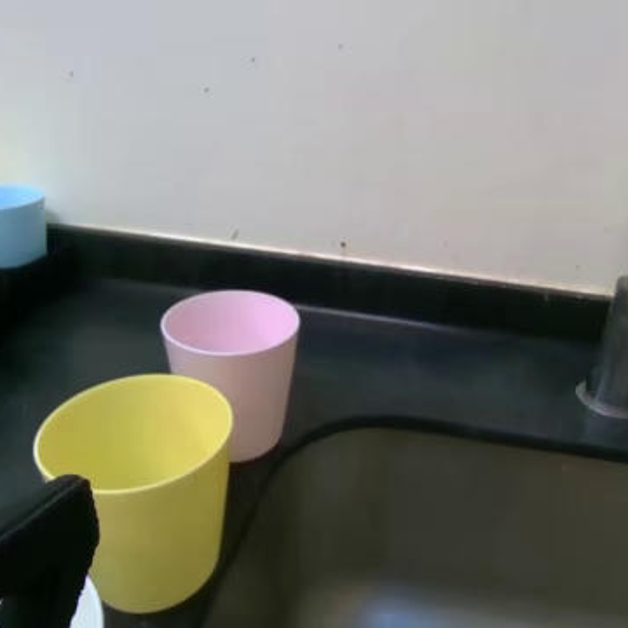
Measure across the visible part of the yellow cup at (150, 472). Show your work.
Actual size ≈ 10.0 cm
Edges: (107, 382), (203, 582)
Apparent size = √((203 − 107)² + (582 − 382)²) = 222 px
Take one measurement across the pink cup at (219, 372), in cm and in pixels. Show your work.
Actual size ≈ 6.7 cm
Edges: (169, 365), (290, 383)
Apparent size = √((290 − 169)² + (383 − 365)²) = 122 px
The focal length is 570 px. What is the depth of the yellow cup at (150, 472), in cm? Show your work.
Depth = focal length × actual size / apparent size = 570 × 10.0 / 222 = 25.7 cm
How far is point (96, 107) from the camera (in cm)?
47.9
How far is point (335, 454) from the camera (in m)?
0.355
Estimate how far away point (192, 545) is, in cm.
24.0
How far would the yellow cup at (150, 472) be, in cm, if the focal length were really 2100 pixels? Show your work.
Depth = focal length × actual size / apparent size = 2100 × 10.0 / 222 = 94.6 cm
